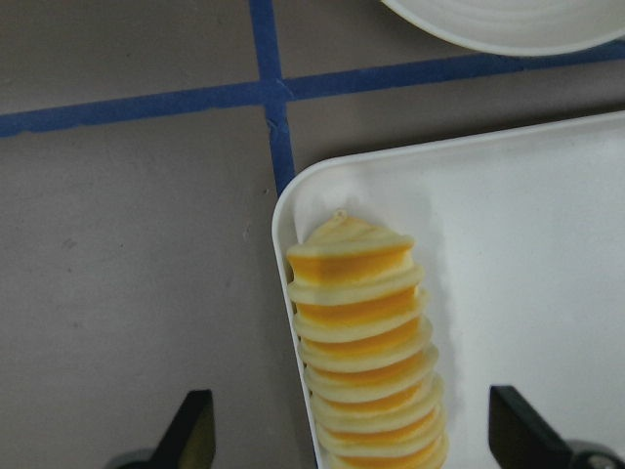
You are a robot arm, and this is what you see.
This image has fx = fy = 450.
the spot at column 583, row 34 observed depth: 182 mm
the spot at column 218, row 249 distance from viewpoint: 229 mm
camera range to the spot at column 408, row 136: 216 mm
depth reading for the spot at column 593, row 146: 219 mm
nearer item, the spot at column 211, row 355 vs the spot at column 389, row 409: the spot at column 389, row 409
depth to the spot at column 611, row 136: 217 mm
the spot at column 211, row 355 distance from the spot at column 408, row 136: 154 mm
